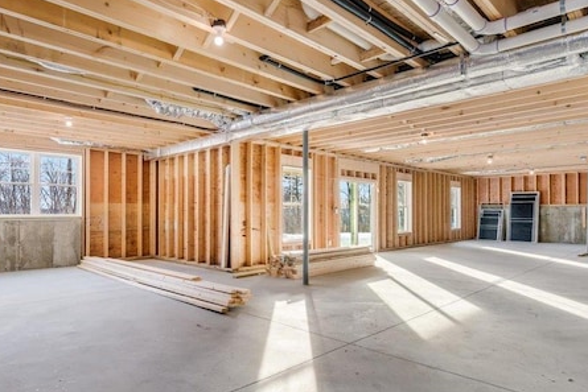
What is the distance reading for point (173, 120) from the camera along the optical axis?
6.21 m

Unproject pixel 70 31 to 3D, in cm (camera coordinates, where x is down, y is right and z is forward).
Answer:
(-136, -184, 298)

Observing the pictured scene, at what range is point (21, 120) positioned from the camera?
5.81m

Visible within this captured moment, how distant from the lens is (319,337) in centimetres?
340

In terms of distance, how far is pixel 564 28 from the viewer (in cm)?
319

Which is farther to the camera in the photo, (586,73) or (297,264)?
(297,264)

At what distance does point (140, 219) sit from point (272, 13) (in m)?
7.19

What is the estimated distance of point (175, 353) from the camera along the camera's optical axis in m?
2.96

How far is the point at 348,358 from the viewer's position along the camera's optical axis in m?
2.92

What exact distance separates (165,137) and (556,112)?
6653mm

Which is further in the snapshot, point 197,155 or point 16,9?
point 197,155

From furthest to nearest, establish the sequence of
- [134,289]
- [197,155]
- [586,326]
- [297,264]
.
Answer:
[197,155], [297,264], [134,289], [586,326]

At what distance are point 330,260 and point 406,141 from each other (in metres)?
3.06

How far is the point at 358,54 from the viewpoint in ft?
12.9

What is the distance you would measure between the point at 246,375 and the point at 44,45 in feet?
10.7

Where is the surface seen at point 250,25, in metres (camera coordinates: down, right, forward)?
(-1.50, -0.40, 3.35)

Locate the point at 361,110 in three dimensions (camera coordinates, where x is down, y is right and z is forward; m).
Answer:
(-1.04, 0.80, 4.73)

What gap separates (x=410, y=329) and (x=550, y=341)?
3.80 feet

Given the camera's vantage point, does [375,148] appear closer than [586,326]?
No

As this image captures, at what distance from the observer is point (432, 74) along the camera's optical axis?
3.94m

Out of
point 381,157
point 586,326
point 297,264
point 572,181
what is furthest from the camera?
point 572,181

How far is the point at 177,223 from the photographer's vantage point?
844cm

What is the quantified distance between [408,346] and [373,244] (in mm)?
7477
